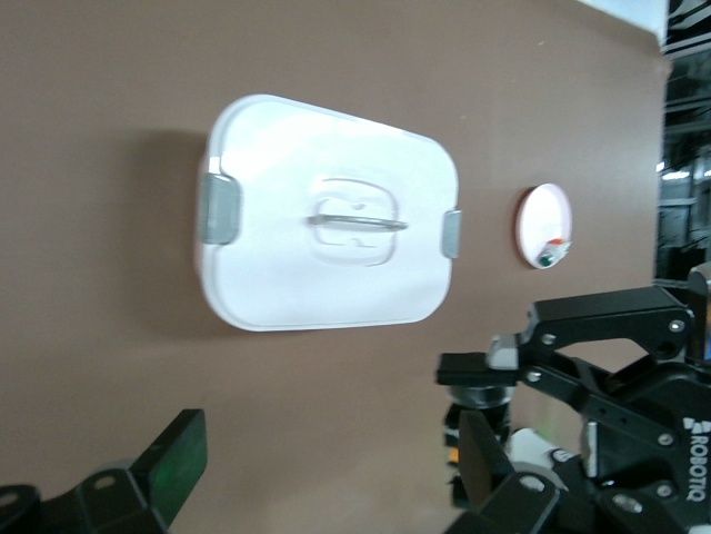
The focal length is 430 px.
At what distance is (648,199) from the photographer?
124.3 centimetres

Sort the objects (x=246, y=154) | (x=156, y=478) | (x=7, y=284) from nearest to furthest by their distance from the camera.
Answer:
1. (x=156, y=478)
2. (x=246, y=154)
3. (x=7, y=284)

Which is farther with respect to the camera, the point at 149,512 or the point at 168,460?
the point at 168,460

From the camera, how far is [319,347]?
65.8 centimetres

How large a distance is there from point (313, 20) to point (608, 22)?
0.827m

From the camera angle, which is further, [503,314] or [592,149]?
[592,149]

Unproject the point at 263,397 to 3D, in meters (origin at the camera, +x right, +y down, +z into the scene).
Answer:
(-0.136, 0.180, 0.614)

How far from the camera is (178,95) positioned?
512 millimetres

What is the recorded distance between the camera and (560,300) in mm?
290

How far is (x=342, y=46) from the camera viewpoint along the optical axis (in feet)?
2.065

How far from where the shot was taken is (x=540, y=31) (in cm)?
88.5

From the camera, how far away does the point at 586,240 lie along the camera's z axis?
1.067 meters

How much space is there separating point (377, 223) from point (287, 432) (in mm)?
355

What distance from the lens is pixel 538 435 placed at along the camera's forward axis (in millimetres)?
995

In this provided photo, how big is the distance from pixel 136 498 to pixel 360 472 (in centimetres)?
69.4

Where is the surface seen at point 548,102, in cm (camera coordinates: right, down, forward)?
(40.9, -36.5, 92.5)

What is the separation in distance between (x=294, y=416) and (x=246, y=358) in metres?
0.125
